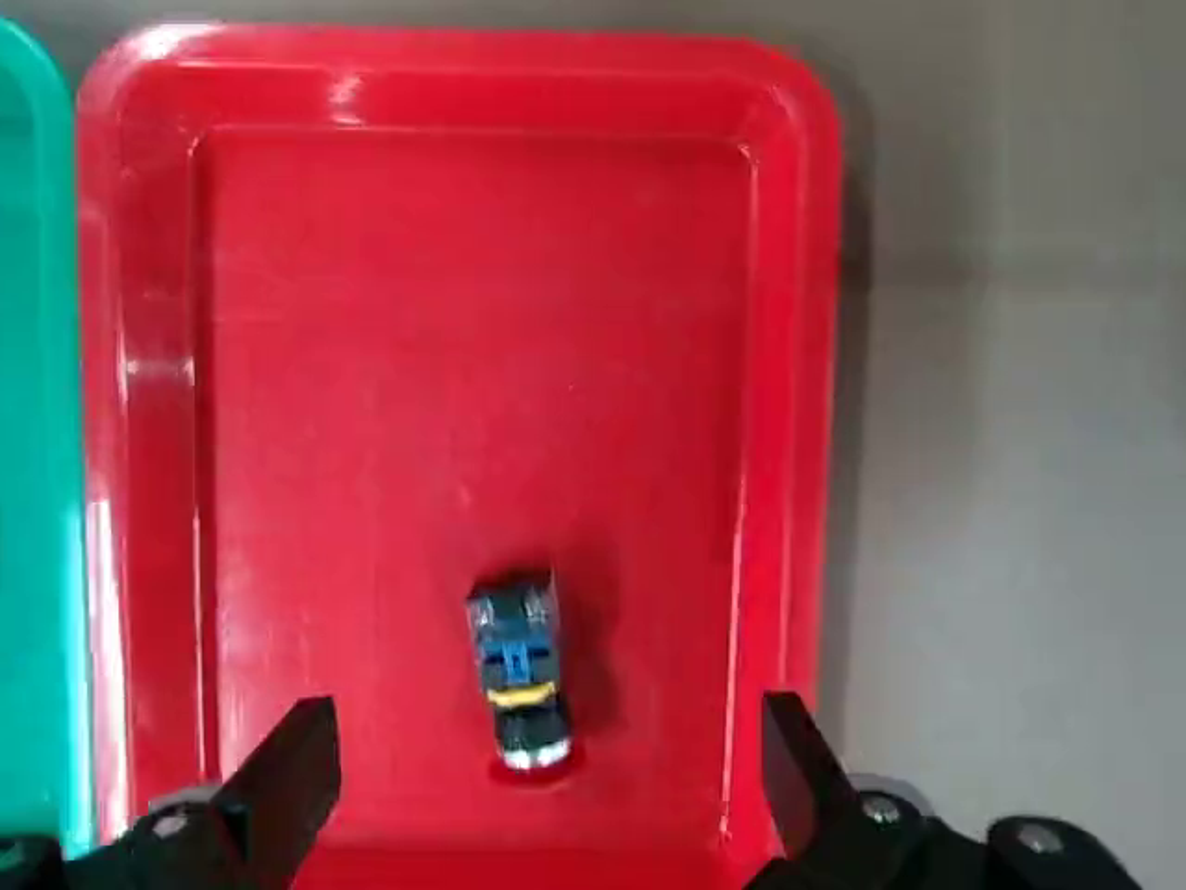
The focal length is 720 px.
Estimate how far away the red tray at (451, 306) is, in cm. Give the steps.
Physical span ≈ 26.2 cm
Edges: (89, 457), (825, 457)
Apparent span = 825 − 89 = 736 px
Depth = focal length × physical span / apparent span = 720 × 26.2 / 736 = 25.6 cm
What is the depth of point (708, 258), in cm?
27.7
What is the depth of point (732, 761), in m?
0.289
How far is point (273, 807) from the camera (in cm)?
11.3
